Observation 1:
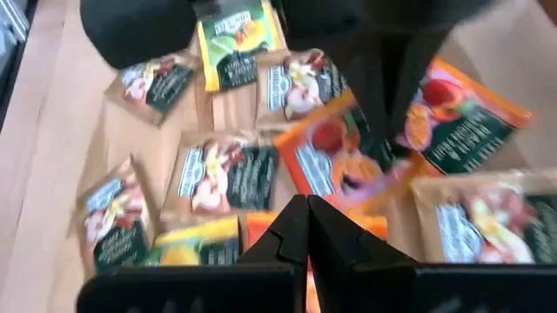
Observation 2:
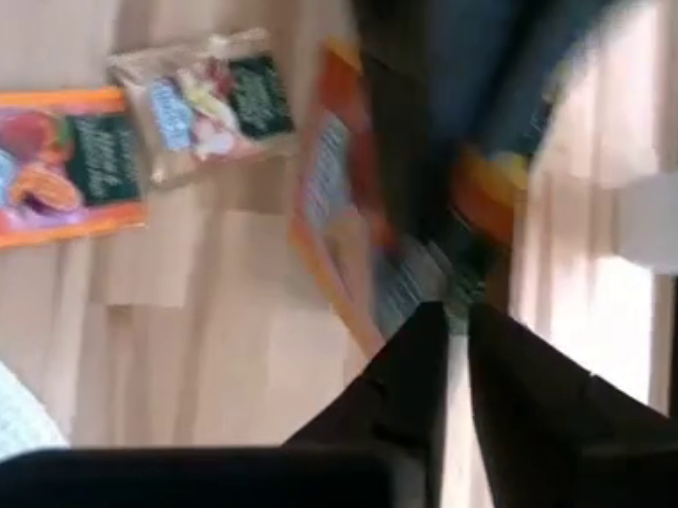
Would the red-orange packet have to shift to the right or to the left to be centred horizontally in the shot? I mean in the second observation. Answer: right
